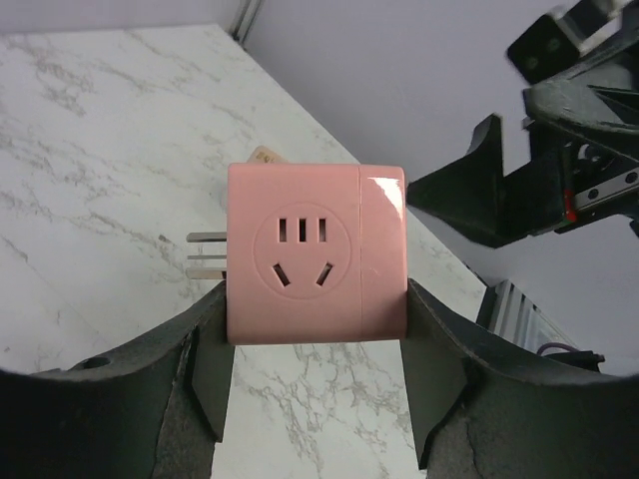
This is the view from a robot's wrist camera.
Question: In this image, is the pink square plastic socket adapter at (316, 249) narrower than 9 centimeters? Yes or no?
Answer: yes

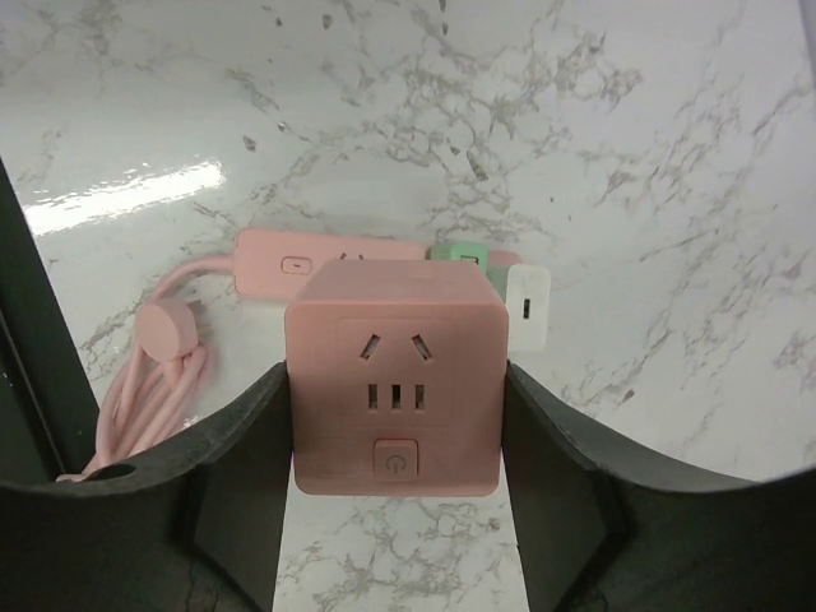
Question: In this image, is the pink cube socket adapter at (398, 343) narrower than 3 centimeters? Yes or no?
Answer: no

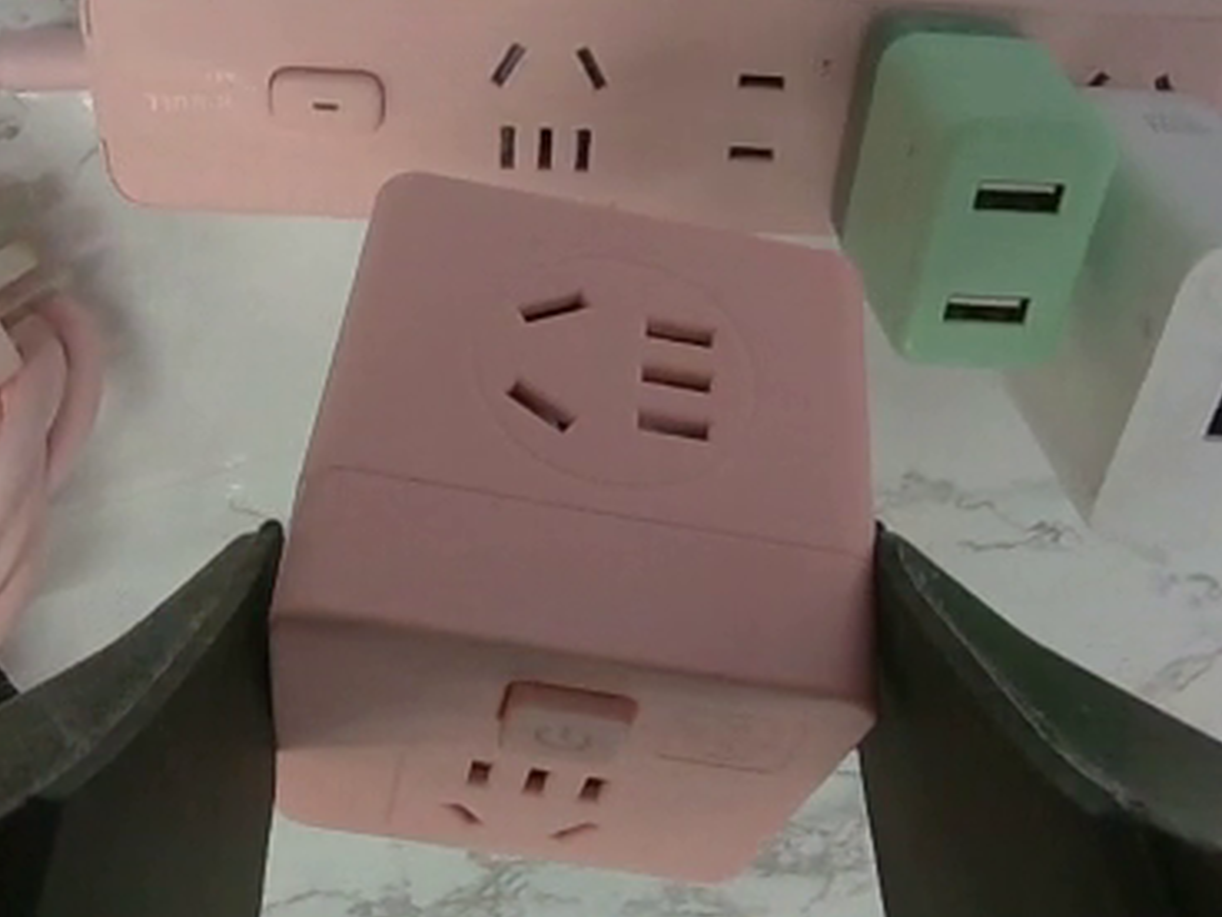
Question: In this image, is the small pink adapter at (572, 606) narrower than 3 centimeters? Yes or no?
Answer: no

